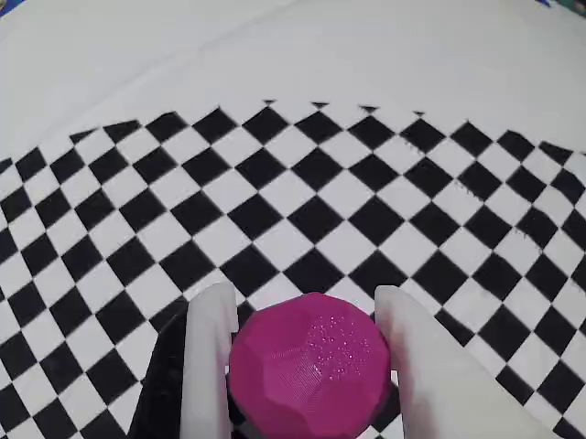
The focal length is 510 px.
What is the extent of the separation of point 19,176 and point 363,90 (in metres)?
0.210

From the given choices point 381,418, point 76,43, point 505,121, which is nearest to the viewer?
point 381,418

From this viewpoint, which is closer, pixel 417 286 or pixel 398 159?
pixel 417 286

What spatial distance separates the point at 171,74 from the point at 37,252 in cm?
13.7

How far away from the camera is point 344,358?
0.309 ft

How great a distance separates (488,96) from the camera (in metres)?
0.288

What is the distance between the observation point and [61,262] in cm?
21.2

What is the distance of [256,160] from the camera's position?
0.821 feet

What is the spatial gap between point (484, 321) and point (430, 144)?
0.102 m

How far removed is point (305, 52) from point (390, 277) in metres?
0.156

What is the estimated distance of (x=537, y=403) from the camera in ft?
0.618

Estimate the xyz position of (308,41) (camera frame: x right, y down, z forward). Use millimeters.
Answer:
(-13, -111, 304)

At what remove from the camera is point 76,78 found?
0.282m

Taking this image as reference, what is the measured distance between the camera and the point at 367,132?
0.264 metres

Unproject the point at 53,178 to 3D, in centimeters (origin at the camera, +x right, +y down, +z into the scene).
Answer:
(-15.3, -2.1, 23.9)

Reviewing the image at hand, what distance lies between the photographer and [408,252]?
0.742 feet

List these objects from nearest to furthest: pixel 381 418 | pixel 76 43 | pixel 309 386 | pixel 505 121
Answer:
pixel 309 386 → pixel 381 418 → pixel 505 121 → pixel 76 43

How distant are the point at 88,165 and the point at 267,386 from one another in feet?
0.671

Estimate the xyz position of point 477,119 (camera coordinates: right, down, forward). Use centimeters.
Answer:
(8.6, -5.6, 27.6)

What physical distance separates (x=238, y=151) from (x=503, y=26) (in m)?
0.225

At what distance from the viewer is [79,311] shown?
200mm

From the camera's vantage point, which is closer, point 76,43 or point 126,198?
point 126,198

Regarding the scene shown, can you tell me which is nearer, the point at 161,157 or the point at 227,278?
the point at 227,278
